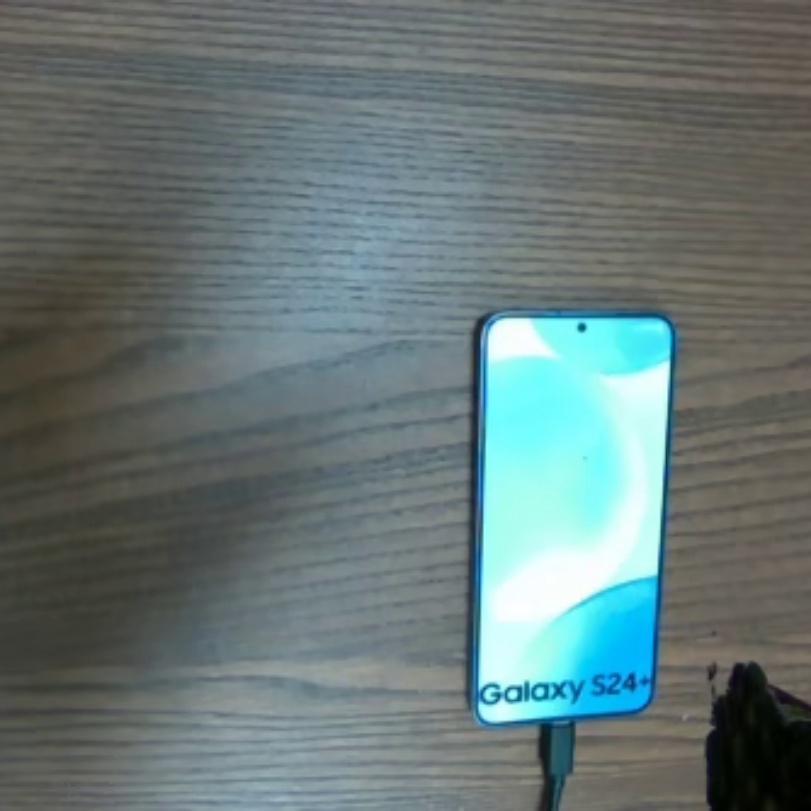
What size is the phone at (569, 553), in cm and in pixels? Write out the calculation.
Actual size ≈ 15.6 cm
Endpoints: (565, 719), (577, 314)
Size in the image = √((577 - 565)² + (719 - 314)²) = 405 px
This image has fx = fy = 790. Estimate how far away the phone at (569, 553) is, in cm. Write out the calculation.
Depth = focal length · actual size / size in the image = 790 · 15.6 / 405 = 30.4 cm
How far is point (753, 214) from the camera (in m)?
0.30
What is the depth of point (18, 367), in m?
0.26
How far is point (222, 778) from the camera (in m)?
0.30
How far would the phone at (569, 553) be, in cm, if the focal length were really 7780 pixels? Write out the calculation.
Depth = focal length · actual size / size in the image = 7780 · 15.6 / 405 = 299.7 cm
